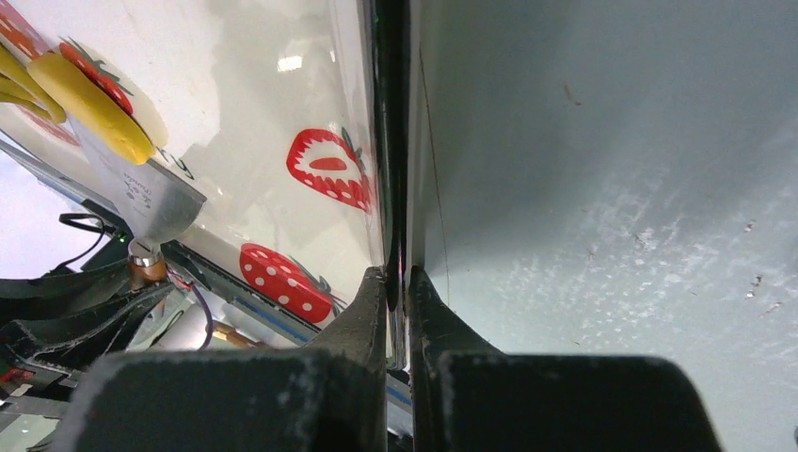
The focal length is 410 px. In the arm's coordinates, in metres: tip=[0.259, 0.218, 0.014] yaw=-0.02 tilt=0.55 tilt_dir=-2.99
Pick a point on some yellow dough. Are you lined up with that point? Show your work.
Yellow dough: at (59, 77)
Where the gripper would land: (403, 271)
Gap right in the picture ≈ -0.145 m
Gap up in the picture ≈ 0.038 m
Picture right, in the arm's axes = (cos(yaw), sin(yaw)) = (cos(-0.02), sin(-0.02)) = (1.000, -0.020)
Picture up, in the arm's axes = (-sin(yaw), cos(yaw)) = (0.020, 1.000)
Move = gap right · picture right + gap up · picture up = -0.145 · (1.000, -0.020) + 0.038 · (0.020, 1.000) = (-0.144, 0.041) m
Goal = tip + move = (0.259, 0.218) + (-0.144, 0.041) = (0.115, 0.259) m
Distance to move = √((-0.144)² + 0.041²) = 0.150 m
Lined up (within 0.02 m)? 0.150 ≥ 0.02, so no
